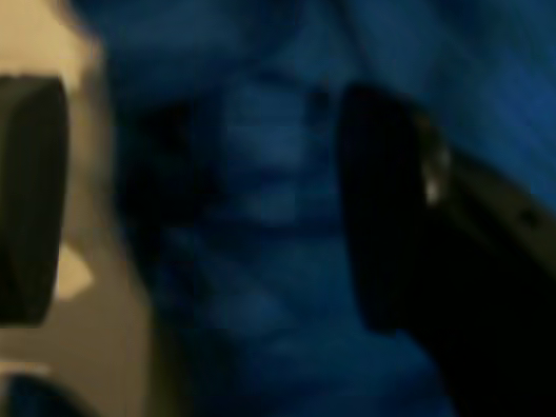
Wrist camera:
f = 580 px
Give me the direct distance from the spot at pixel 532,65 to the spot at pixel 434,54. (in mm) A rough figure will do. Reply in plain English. It's about 22 millimeters.
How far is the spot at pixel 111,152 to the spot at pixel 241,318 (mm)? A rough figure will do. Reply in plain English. 58 millimeters
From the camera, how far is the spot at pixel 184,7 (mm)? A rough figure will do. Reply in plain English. 144 millimeters.
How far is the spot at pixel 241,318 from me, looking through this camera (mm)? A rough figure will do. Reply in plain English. Maybe 157 millimeters.
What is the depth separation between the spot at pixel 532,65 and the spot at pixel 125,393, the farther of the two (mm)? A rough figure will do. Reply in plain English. Close to 29 millimeters.
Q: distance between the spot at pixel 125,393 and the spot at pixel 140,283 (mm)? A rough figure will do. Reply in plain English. Straight line: 35 millimeters.
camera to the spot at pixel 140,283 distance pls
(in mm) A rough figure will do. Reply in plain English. The spot at pixel 140,283 sits about 164 millimeters away.
